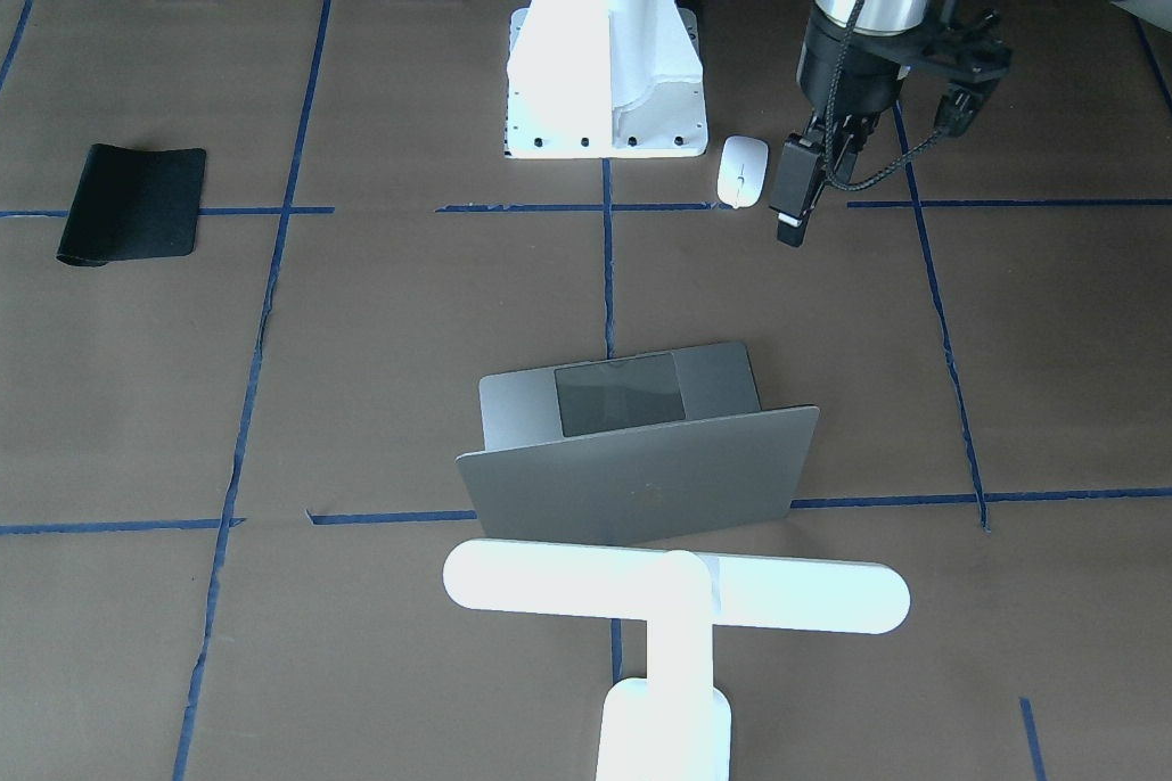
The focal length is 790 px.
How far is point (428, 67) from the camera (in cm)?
107.7
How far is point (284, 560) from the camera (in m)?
0.801
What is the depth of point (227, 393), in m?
0.874
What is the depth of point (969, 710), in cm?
76.5
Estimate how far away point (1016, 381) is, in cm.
92.4
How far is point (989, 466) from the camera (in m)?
0.877
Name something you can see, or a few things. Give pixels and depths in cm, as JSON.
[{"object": "grey laptop", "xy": [664, 446], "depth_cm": 66.4}, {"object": "white desk lamp", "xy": [664, 742], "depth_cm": 42.2}]
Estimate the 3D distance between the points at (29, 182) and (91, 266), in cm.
16.2
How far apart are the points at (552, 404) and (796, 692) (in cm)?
39.5
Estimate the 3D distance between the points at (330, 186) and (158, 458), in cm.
38.7
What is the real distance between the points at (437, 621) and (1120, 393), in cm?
80.6
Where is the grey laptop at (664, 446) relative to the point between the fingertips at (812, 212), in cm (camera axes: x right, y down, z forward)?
-12.4, 19.6, 0.6
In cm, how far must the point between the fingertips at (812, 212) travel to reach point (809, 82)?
12.9
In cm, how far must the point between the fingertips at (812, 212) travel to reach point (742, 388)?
27.2
